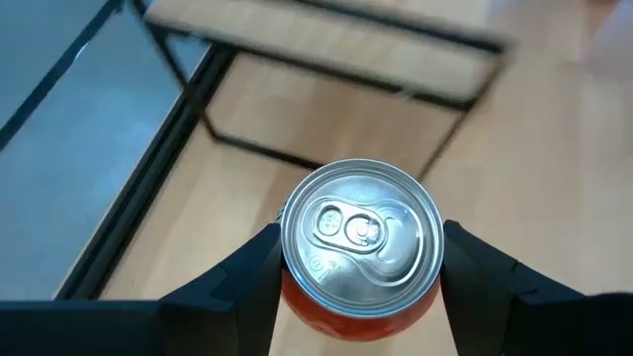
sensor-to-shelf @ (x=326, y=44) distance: 181 mm.
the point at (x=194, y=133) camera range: 327 mm.
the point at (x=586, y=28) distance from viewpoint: 382 mm.
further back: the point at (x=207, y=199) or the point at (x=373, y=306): The point at (x=207, y=199).
